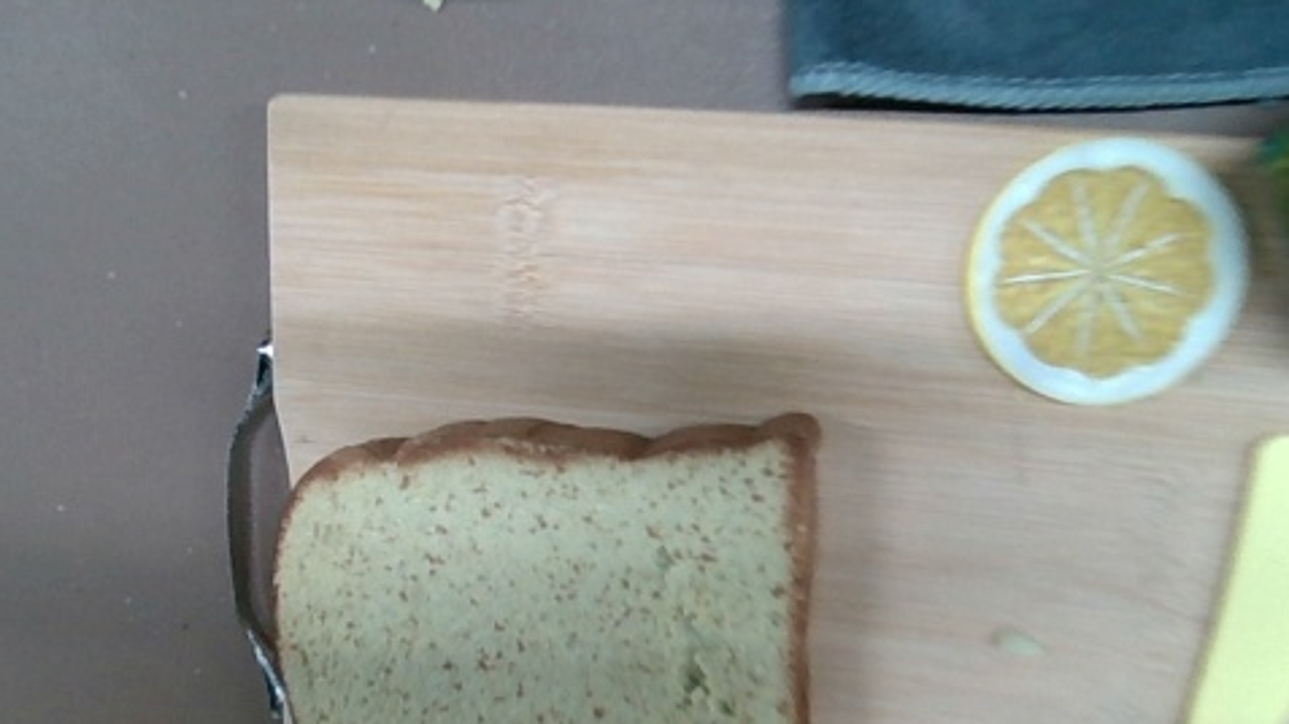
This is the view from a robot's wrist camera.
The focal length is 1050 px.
**Confirm or deny: the lemon slice at column 1109, row 263 is wider than 140 mm. Format: JSON**
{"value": false}

**Depth to the lemon slice at column 1109, row 263, please. Answer in mm. Format: JSON**
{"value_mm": 233}

